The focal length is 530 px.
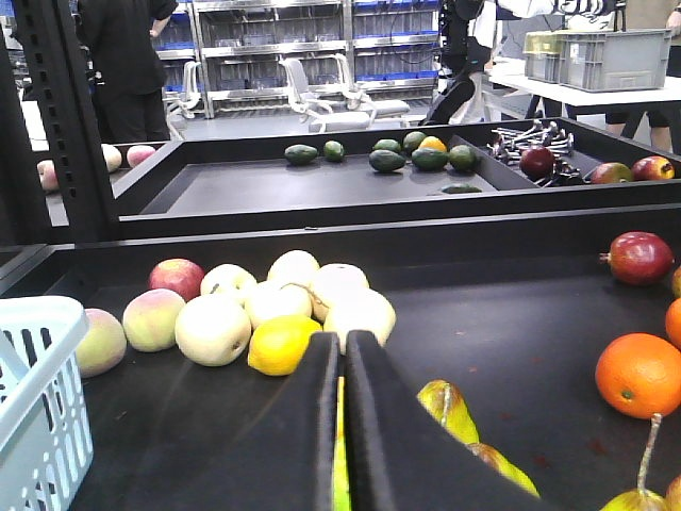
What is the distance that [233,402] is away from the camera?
561 mm

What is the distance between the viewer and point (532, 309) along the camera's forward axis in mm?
707

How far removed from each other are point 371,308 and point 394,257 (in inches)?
10.16

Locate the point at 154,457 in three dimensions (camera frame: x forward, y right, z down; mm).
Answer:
(496, -170, 203)

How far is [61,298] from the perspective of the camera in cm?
46.4

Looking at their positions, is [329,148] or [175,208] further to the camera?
[329,148]

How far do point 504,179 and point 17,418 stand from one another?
3.454ft

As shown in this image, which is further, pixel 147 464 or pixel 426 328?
pixel 426 328

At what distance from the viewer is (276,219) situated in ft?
3.034

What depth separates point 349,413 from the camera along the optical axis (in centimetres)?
10.4

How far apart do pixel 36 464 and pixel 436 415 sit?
0.294m

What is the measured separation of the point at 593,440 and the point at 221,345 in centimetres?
38.5

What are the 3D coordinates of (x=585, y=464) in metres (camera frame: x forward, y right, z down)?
(0.459, 0.215, 0.195)

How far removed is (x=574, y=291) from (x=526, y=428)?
30.8cm

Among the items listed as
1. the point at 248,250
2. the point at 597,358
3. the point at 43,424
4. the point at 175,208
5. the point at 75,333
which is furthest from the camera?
the point at 175,208

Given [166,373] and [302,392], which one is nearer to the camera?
[302,392]

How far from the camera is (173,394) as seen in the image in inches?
22.90

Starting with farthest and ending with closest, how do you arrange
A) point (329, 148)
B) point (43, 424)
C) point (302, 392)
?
1. point (329, 148)
2. point (43, 424)
3. point (302, 392)

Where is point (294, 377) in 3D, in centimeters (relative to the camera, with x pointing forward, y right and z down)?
(9.2, -0.7, 2.4)

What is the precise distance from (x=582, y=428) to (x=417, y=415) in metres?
0.493

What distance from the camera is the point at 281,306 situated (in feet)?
2.080

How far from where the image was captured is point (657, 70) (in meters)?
2.029

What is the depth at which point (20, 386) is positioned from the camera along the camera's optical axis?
34.5 centimetres
